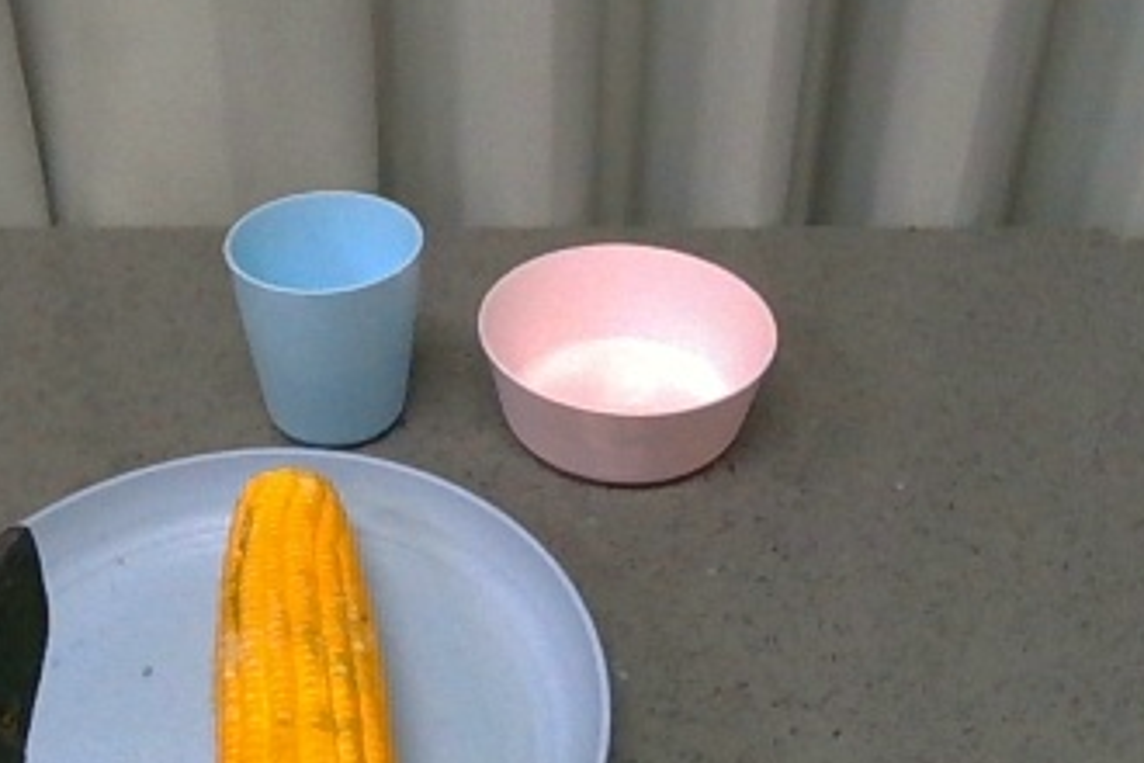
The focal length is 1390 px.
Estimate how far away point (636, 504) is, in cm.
53.0
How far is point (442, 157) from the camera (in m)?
0.722
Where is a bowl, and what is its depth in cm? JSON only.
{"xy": [629, 358], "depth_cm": 60.3}
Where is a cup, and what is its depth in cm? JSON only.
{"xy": [324, 313], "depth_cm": 51.8}
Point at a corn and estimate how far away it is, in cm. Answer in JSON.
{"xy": [306, 691], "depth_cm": 38.6}
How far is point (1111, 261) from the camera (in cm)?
68.8
